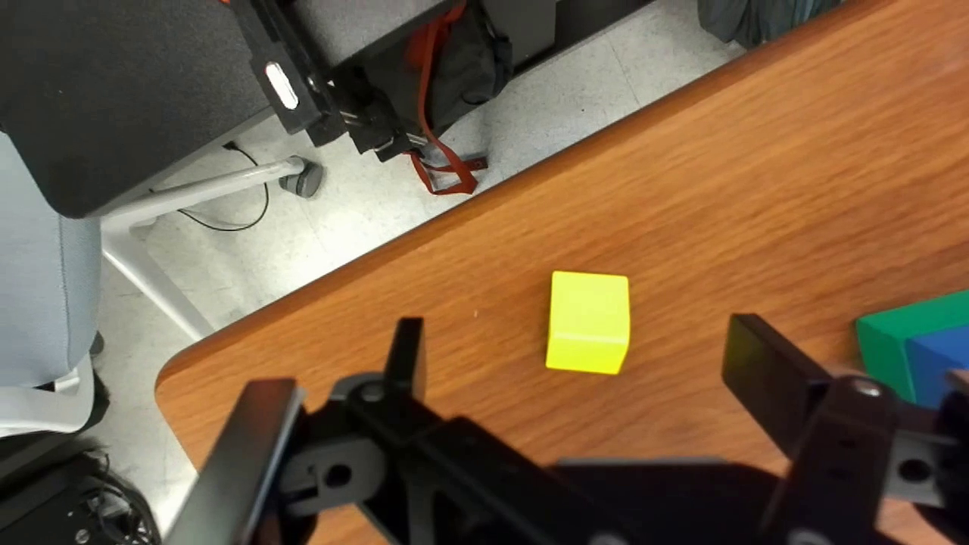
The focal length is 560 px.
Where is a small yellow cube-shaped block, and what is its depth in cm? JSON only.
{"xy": [590, 296], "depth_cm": 21.2}
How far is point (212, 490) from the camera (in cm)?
8.6
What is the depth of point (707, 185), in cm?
20.8
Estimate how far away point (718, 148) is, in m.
0.206
